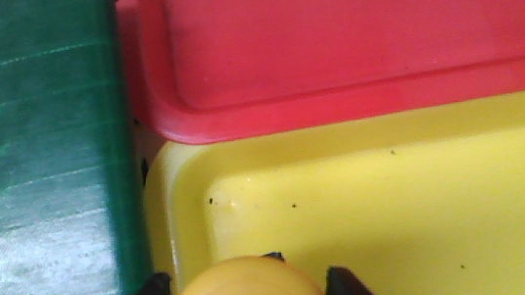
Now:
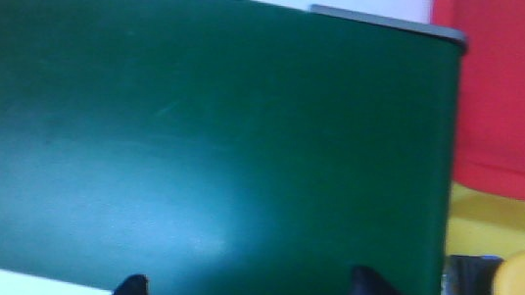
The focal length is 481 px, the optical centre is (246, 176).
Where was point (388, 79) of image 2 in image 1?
[9, 62]
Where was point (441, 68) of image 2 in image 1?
[72, 23]
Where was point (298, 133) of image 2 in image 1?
out of view
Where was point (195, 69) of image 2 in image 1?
out of view
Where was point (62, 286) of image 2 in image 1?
out of view
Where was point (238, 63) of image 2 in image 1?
out of view
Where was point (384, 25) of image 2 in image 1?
out of view
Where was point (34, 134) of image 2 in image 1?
out of view
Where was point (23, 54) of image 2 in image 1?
out of view
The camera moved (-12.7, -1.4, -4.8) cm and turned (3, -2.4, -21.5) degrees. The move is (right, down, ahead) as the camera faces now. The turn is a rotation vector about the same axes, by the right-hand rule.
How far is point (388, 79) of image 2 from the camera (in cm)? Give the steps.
Same point in image 1: (9, 62)
Lens distortion: small
With the camera's turn undone = (9, 62) rotated by (-3, 2.4, 21.5) degrees = (88, 17)
Shift in x = 88 − 388 = -300 px
Pixels from centre = 88 − 246 = -158 px
Depth = (focal length × move right − pixels from centre × move ahead) / shift = (481 × (-12.7) − (-158) × (-4.8)) / (-300) = (-6108.7 − 758.4) / (-300) = -6867.1 / (-300) = 22.9 cm
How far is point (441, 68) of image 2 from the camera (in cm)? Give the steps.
Same point in image 1: (72, 23)
Lens distortion: small
With the camera's turn undone = (72, 23) rotated by (-3, 2.4, 21.5) degrees = (158, 4)
Shift in x = 158 − 441 = -283 px
Pixels from centre = 158 − 246 = -88 px
Depth = (focal length × move right − pixels from centre × move ahead) / shift = (481 × (-12.7) − (-88) × (-4.8)) / (-283) = (-6108.7 − 422.4) / (-283) = -6531.1 / (-283) = 23.1 cm
